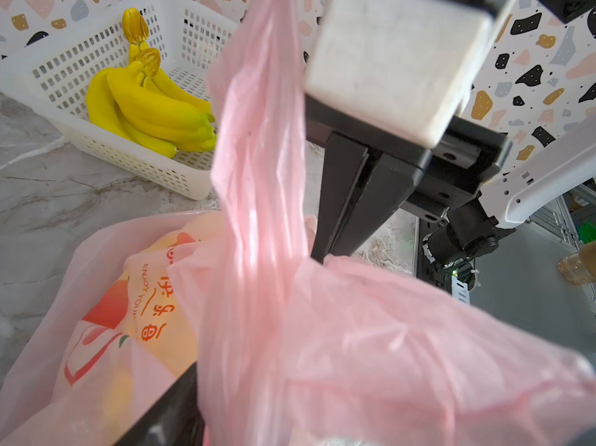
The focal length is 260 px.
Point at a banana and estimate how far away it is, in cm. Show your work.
Location: (138, 134)
Edge pixels: (119, 119), (173, 156)
Apparent span = √((173 - 119)² + (156 - 119)²) = 65 px
Physical span ≈ 8.9 cm
Distance from the camera = focal length × physical span / apparent span = 260 × 8.9 / 65 = 35.6 cm
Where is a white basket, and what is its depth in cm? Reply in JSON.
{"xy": [46, 74], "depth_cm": 31.5}
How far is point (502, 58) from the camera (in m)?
0.532
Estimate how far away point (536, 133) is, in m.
0.606
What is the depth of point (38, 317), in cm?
26.9
